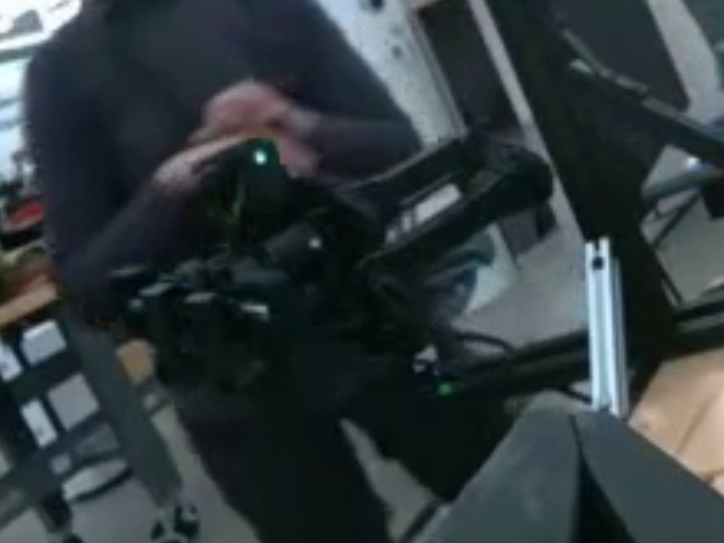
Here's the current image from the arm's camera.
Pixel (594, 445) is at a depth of 94 mm.
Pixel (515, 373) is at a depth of 902 mm.
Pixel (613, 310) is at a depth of 771 mm.
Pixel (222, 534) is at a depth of 3501 mm.
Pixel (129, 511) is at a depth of 4216 mm.
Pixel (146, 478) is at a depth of 3898 mm.
